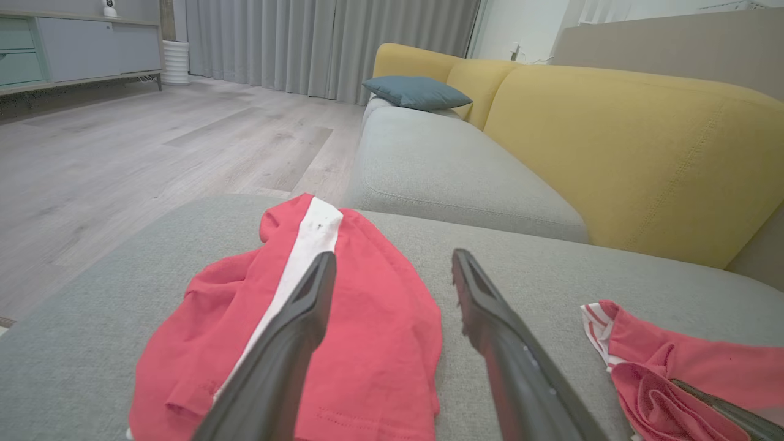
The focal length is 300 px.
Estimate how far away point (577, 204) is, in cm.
78.7
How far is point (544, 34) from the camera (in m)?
1.709
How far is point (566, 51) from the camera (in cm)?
147.9
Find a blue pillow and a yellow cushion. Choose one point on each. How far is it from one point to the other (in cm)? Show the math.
Blue pillow: pixel (414, 92), depth: about 158.3 cm
Yellow cushion: pixel (654, 147), depth: about 59.8 cm
Offset across the image: about 71.1 cm
Depth offset = 158.3 - 59.8 = 98.5 cm
Straight-line distance = sqrt(offset across the image^2 + depth offset^2) = sqrt(71.1^2 + 98.5^2) = 121.5 cm
